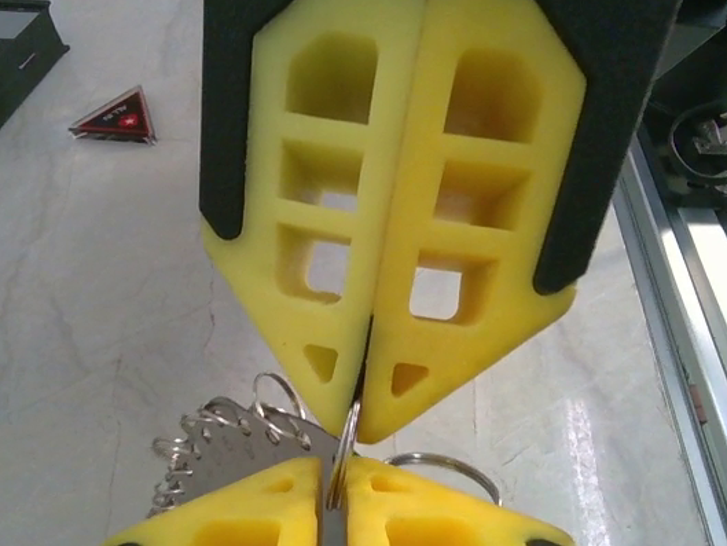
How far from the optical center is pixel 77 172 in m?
0.370

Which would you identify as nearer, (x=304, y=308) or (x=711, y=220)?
(x=304, y=308)

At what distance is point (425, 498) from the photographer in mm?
75

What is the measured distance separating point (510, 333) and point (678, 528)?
22.2 cm

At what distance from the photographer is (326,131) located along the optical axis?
0.065m

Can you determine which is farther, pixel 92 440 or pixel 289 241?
pixel 92 440

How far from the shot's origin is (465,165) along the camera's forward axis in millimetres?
66

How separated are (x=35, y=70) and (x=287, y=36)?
1.553 ft

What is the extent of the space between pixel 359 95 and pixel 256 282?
29 millimetres

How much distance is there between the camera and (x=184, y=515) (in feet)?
0.228

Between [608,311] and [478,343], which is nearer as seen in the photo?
[478,343]

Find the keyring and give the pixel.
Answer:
(237, 425)

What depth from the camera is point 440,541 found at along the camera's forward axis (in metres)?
0.073

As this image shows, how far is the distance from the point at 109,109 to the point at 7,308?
0.178m

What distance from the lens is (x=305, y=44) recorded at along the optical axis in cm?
6.3

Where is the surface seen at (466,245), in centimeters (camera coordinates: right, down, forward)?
(1.3, -0.3, 6.9)

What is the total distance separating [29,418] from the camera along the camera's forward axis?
0.843 feet

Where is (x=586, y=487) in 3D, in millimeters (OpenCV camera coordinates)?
(99, 96, 244)
